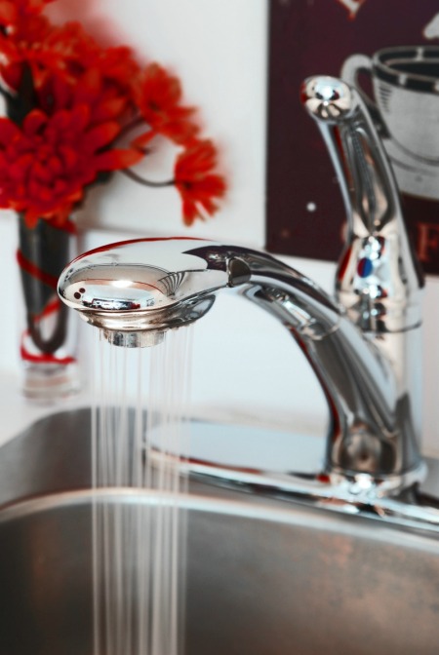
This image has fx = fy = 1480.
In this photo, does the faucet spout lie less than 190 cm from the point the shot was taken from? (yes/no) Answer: Yes
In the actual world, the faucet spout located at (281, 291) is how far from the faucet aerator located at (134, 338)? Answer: 12.6 cm
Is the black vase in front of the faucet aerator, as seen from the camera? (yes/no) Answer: No
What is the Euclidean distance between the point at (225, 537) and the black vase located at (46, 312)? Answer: 23.3 cm
